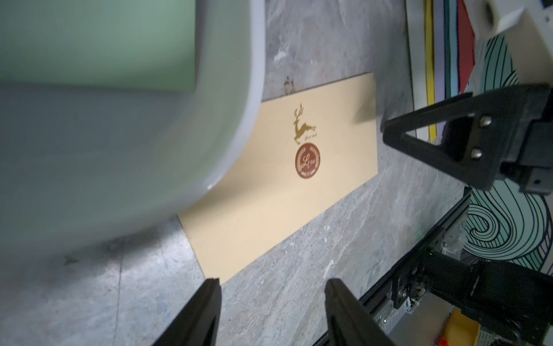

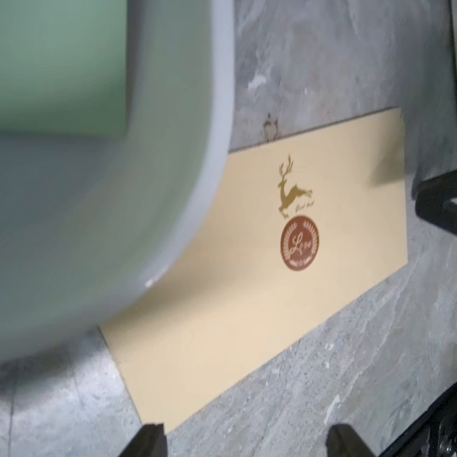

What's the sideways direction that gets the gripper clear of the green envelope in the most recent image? Right
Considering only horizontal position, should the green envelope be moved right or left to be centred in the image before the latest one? Right
